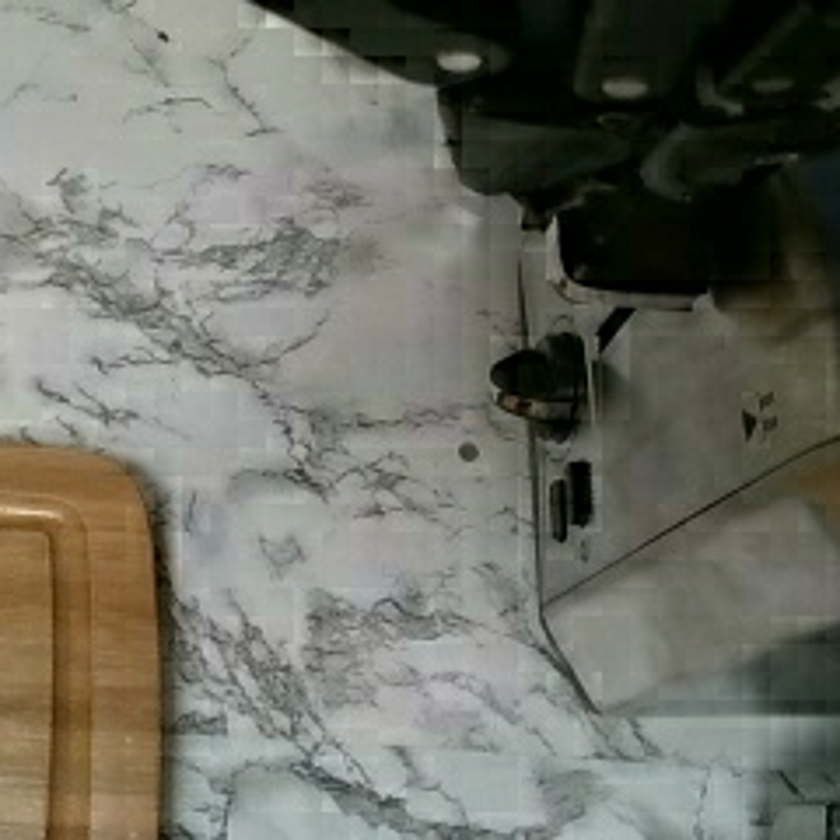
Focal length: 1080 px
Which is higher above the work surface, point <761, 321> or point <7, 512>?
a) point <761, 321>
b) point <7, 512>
a

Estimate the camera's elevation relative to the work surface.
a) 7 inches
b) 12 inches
b

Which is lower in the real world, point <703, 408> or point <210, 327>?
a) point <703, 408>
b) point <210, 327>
b

